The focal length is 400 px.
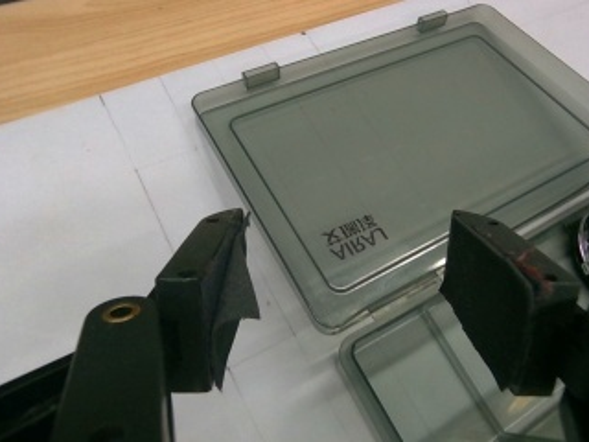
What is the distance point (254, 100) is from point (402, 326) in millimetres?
138

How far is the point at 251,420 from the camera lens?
0.16 meters

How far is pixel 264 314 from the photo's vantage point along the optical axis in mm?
174

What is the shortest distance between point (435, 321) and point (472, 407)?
0.04 meters

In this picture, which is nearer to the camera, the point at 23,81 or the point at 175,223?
the point at 175,223

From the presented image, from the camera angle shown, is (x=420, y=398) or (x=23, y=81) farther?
(x=23, y=81)

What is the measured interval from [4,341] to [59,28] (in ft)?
0.61

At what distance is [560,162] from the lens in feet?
0.73

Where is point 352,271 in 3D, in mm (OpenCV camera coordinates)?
(27, 24, 185)

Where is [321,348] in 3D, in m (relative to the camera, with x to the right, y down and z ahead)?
(0.012, 0.055, 0.171)

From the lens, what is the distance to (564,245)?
20.0cm

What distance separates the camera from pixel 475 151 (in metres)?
0.22

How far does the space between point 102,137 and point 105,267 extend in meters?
0.07

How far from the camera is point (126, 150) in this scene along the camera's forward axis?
0.20m

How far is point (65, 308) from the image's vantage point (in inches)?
6.56

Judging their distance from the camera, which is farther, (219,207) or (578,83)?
(578,83)

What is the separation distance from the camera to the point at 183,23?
0.26 meters

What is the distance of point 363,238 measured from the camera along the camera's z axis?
19.2 cm

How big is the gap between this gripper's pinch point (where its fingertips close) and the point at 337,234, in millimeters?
79

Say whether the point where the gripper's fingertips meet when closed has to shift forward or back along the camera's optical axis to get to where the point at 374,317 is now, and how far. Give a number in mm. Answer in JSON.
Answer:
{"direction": "forward", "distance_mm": 64}

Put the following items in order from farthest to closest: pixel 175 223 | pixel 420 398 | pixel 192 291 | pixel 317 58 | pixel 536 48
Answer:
pixel 536 48
pixel 317 58
pixel 175 223
pixel 420 398
pixel 192 291

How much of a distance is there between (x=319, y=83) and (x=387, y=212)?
0.279ft

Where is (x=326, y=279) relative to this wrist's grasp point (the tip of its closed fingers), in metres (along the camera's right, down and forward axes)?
(0.001, 0.019, 0.069)

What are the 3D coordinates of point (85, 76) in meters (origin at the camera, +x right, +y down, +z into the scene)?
(-0.120, -0.083, 0.233)

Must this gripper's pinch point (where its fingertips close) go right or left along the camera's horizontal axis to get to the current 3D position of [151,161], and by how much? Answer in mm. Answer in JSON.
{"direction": "left", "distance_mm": 83}

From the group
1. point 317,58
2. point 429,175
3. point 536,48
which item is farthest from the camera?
point 536,48

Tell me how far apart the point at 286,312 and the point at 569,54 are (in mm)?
256
